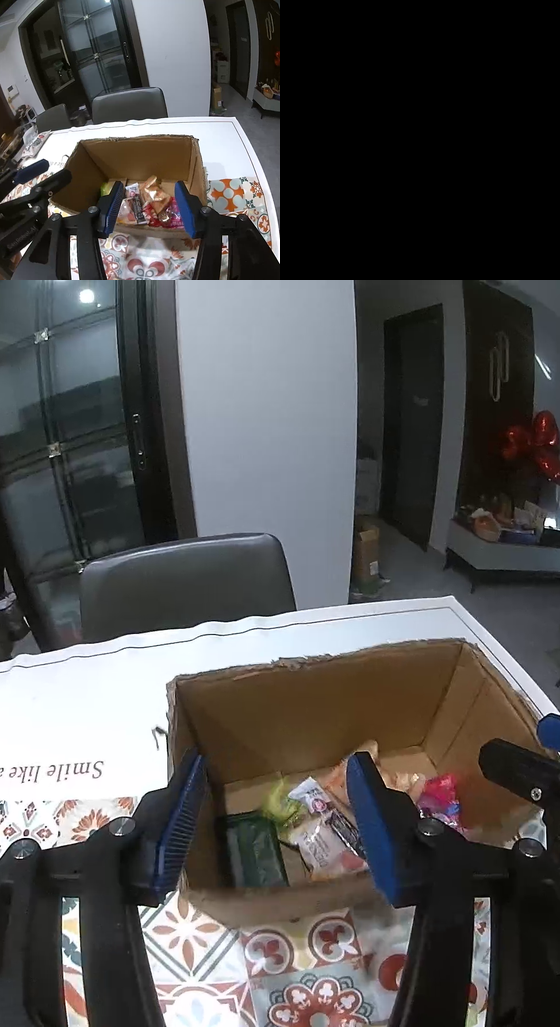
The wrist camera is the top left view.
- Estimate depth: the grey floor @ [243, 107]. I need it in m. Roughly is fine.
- The depth of the grey floor @ [243, 107] is 1.69 m.
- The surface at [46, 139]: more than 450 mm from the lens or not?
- Yep.
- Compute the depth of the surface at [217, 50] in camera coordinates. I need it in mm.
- From the lens, the surface at [217, 50] is about 2350 mm away.
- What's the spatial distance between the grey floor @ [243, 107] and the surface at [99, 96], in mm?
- The direct distance between the grey floor @ [243, 107] and the surface at [99, 96] works out to 2242 mm.
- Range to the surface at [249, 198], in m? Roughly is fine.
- The surface at [249, 198] has a depth from the camera of 0.21 m.
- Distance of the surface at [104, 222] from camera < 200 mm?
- Yep.
